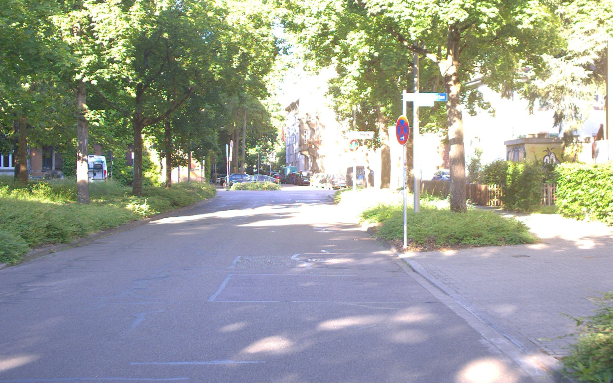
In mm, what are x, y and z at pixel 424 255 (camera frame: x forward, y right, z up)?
(20677, 2260, -1278)

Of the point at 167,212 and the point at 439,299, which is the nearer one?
the point at 439,299

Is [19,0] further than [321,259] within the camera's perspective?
Yes

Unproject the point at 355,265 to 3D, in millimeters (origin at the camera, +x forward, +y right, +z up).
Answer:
(18598, 863, -1315)

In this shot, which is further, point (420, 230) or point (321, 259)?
point (420, 230)

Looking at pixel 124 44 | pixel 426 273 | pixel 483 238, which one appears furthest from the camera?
pixel 124 44

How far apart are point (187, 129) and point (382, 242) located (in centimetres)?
3288

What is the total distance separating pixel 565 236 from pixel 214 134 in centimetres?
3319

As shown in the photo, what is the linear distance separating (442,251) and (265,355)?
12.3 meters

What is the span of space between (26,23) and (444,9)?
8.67 m

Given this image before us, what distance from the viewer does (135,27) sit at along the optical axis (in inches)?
1248

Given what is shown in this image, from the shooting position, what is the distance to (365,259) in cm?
1990

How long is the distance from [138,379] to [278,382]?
1063 mm

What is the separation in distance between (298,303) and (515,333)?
3.19 meters

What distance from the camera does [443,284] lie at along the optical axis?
15.6 m

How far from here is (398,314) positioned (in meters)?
12.0

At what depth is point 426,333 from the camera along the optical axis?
10497mm

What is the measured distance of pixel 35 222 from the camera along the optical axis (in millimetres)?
22027

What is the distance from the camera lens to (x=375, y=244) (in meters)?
24.2

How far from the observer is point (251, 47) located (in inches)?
1597

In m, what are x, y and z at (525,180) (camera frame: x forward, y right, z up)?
(37.26, 7.52, 0.24)

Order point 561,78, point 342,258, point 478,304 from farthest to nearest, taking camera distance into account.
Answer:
point 561,78
point 342,258
point 478,304

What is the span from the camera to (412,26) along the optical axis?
75.8ft
